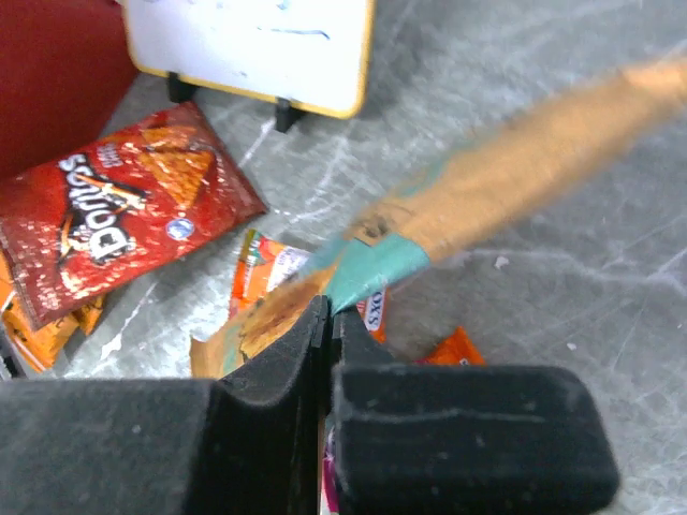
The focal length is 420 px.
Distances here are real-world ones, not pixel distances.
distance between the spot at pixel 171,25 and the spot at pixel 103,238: 9 inches
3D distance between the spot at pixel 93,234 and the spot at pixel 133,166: 3 inches
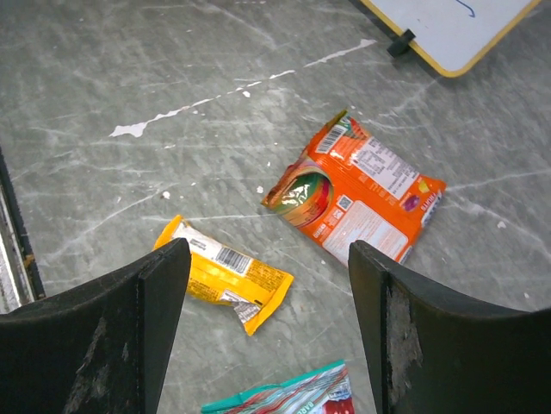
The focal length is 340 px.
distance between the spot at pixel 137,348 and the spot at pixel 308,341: 10 inches
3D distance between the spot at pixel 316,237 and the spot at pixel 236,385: 6 inches
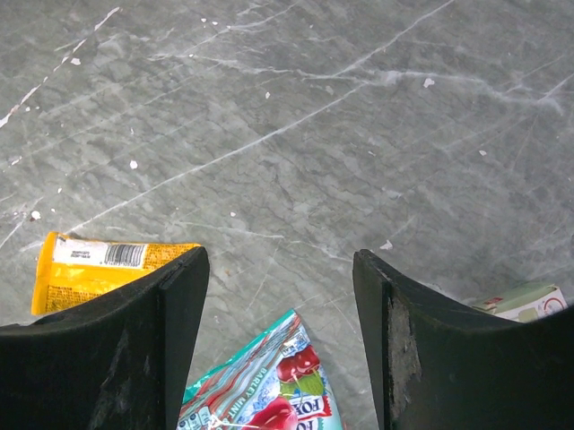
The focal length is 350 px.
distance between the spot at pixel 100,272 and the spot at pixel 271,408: 7 inches
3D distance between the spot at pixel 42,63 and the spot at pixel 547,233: 18 inches
